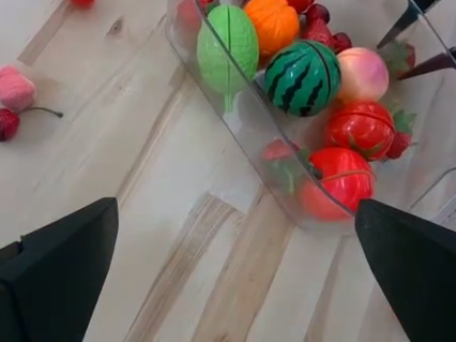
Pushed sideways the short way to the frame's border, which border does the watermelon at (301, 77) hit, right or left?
right
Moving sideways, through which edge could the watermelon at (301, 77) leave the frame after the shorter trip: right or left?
right
